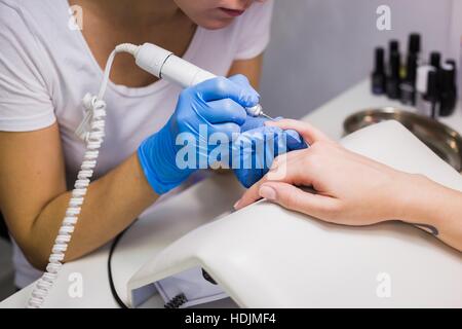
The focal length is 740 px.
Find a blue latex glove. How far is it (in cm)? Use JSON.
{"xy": [193, 121], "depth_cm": 77.9}
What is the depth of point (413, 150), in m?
0.83
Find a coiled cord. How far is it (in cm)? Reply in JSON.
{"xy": [81, 179], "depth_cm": 82.7}
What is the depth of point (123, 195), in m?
0.86
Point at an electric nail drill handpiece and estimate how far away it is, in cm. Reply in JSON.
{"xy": [178, 70], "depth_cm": 81.1}
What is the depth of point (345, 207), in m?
0.73
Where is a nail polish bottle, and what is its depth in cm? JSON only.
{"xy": [447, 90], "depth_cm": 111.4}
